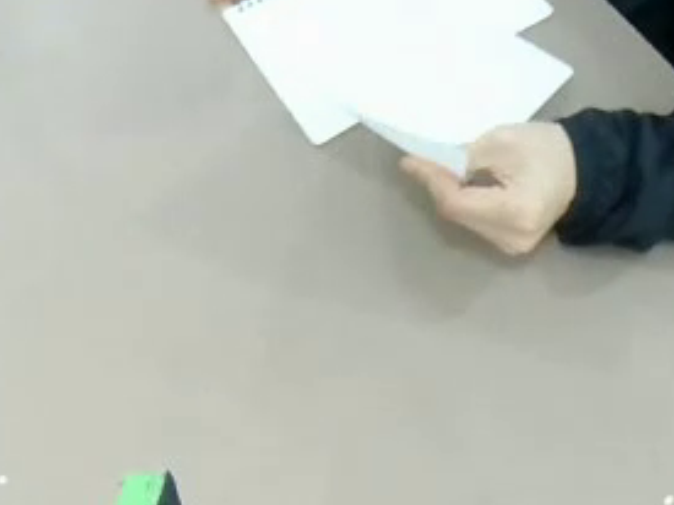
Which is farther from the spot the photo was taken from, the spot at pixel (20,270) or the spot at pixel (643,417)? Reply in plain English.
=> The spot at pixel (20,270) is deeper.
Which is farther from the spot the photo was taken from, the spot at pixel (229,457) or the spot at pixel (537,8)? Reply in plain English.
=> The spot at pixel (537,8) is deeper.
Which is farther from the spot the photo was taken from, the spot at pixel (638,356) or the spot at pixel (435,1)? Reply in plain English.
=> The spot at pixel (435,1) is deeper.
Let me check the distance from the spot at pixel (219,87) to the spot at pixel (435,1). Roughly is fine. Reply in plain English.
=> Approximately 17 centimeters.
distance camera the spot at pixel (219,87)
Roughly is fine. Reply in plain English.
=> 64 centimeters.
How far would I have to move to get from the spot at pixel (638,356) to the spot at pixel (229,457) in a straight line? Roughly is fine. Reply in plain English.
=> Roughly 26 centimeters.
